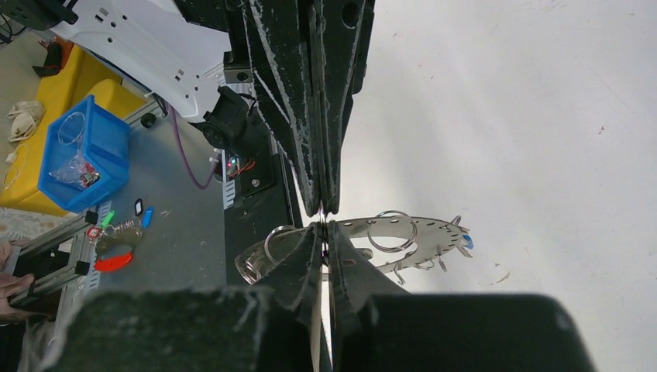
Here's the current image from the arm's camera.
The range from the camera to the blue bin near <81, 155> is 78.9 centimetres.
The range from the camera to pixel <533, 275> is 36.9 centimetres.
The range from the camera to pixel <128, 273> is 67.0 centimetres.
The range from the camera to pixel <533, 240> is 38.2 centimetres.
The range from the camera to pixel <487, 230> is 40.8 centimetres.
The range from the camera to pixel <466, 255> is 38.1 centimetres.
